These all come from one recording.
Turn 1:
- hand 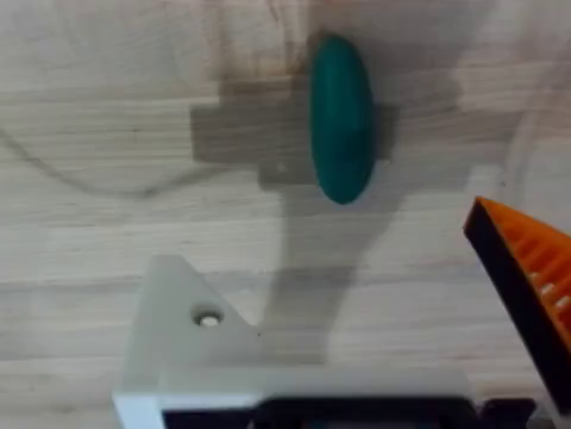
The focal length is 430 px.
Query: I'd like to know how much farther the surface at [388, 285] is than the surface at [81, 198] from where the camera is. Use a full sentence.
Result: From the viewpoint, the surface at [388, 285] is farther than the surface at [81, 198] by approximately 43 mm.
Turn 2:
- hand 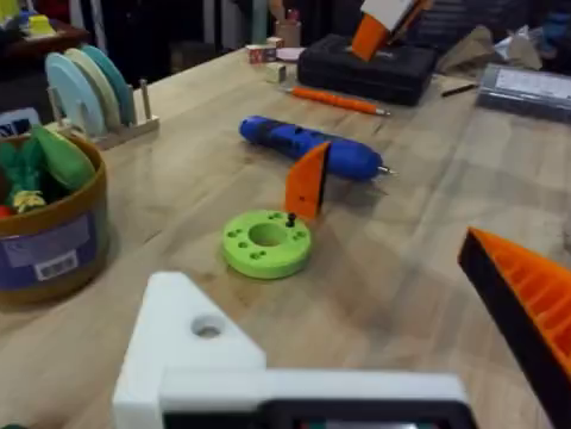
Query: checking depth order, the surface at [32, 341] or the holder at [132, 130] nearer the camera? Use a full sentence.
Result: Between the surface at [32, 341] and the holder at [132, 130], the one closer to the camera is the surface at [32, 341].
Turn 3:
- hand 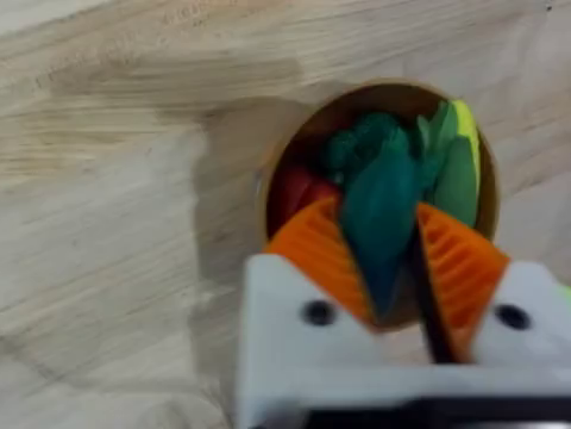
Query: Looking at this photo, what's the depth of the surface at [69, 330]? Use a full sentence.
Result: The distance from the camera to the surface at [69, 330] is 295 mm.
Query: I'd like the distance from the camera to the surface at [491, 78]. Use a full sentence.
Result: The camera is separated from the surface at [491, 78] by 373 mm.
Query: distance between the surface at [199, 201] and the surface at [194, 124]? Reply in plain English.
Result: Straight-line distance, the surface at [199, 201] to the surface at [194, 124]: 57 mm.
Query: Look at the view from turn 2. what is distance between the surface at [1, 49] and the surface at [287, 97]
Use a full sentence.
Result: The straight-line distance between the surface at [1, 49] and the surface at [287, 97] is 1038 mm.
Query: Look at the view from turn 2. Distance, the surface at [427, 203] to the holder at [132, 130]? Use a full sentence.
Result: The distance from the surface at [427, 203] to the holder at [132, 130] is 412 mm.
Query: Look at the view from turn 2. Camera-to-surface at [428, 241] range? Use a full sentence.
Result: Looking through the camera, the surface at [428, 241] is about 468 mm away.
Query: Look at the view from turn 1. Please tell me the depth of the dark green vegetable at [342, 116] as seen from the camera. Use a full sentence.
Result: From where the picture was taken, the dark green vegetable at [342, 116] is about 213 mm away.
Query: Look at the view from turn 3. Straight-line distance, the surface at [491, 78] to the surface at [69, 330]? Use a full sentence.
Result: The Euclidean distance from the surface at [491, 78] to the surface at [69, 330] measures 386 mm.
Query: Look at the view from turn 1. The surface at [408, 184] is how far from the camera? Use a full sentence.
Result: The camera sees the surface at [408, 184] at a depth of 269 mm.
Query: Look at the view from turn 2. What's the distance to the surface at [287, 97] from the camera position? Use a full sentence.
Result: The range from the camera to the surface at [287, 97] is 782 mm.
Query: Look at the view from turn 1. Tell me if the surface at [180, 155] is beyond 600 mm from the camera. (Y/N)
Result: N
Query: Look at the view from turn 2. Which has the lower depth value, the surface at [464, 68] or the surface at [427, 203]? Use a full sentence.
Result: Comparing the surface at [464, 68] with the surface at [427, 203], the nearer to the camera is the surface at [427, 203].
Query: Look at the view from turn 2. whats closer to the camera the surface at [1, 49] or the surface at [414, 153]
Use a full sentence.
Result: Out of the surface at [1, 49] and the surface at [414, 153], closest to the camera is the surface at [414, 153].
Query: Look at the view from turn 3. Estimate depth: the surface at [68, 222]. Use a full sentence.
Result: The surface at [68, 222] is at a depth of 295 mm.
